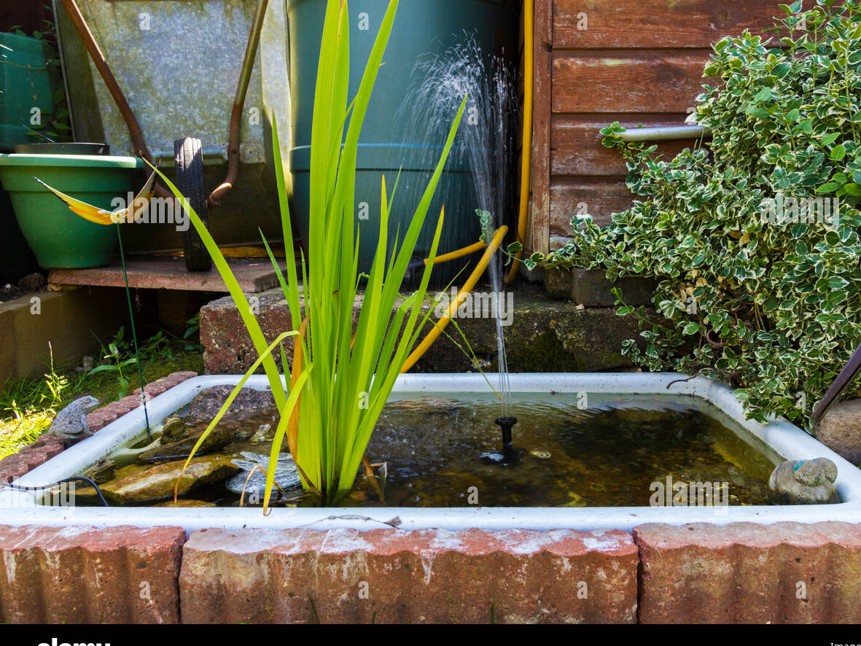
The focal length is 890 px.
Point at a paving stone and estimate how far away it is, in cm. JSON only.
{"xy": [408, 578], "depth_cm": 78.0}
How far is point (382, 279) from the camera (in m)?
0.870
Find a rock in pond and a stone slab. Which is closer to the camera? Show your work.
Rock in pond: at (166, 480), depth ≈ 95.7 cm
Stone slab: at (527, 335), depth ≈ 144.3 cm
Comparison: 95.7 < 144.3
Closer: rock in pond
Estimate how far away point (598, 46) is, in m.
1.448
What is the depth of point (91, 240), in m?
1.619
